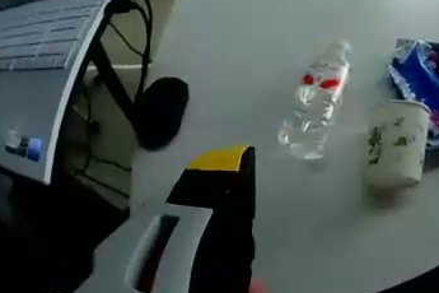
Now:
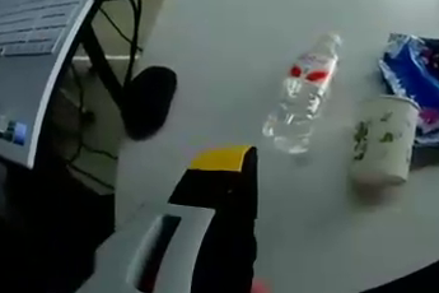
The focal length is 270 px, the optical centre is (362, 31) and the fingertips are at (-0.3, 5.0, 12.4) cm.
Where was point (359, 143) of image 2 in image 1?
[373, 147]
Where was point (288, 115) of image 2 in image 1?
[303, 122]
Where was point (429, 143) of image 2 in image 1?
out of view
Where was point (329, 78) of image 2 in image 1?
[341, 85]
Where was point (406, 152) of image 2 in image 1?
[419, 155]
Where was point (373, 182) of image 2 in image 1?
[388, 186]
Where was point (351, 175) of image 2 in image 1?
[367, 179]
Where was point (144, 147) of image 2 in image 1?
[158, 157]
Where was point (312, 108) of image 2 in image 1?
[327, 115]
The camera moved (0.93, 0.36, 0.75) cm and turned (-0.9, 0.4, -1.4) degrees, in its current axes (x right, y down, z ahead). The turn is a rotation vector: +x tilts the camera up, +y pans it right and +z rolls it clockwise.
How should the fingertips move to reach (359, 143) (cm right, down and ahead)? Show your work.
In image 1: (373, 147)
Lens distortion: small
Corrected for the turn = (373, 147) rotated by (0.9, -0.4, 1.4) degrees = (368, 142)
Parallax in x = 368 - 359 = 9 px, too small to triangulate
Depth by eye ~ 24.3 cm
Right of the camera ~ -0.3 cm
Down from the camera ~ 10.7 cm
Offset = (right, down, depth) - fingertips = (-0.3, 10.7, 24.3) - (-0.3, 5.0, 12.4) = (0.0, 5.7, 11.9) cm
Between the fingers? no
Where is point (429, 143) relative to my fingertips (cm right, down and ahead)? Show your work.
In image 1: out of view, so can't triangulate
Depth by eye ~ 27.1 cm
Right of the camera ~ 7.3 cm
Down from the camera ~ 12.2 cm
Offset = (right, down, depth) - fingertips = (7.3, 12.2, 27.1) - (-0.3, 5.0, 12.4) = (7.6, 7.2, 14.7) cm
Between the fingers? no
